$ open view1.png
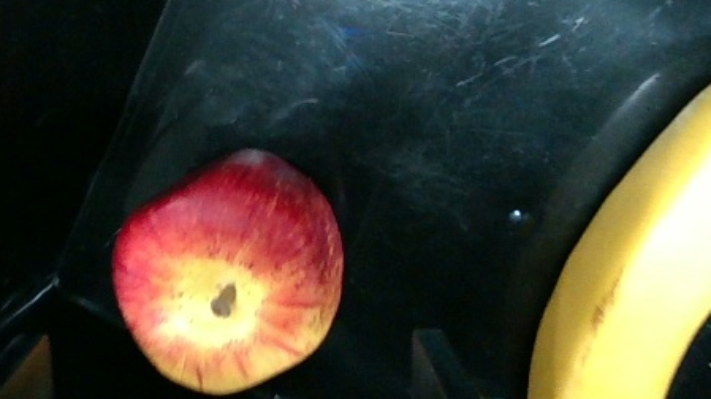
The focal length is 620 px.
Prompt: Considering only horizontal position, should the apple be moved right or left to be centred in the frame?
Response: Right.

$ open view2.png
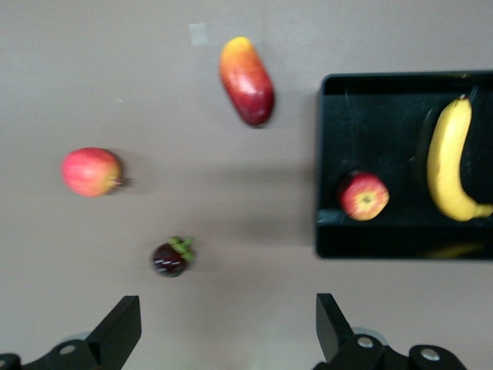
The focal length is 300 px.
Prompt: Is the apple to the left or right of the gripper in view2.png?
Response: Right.

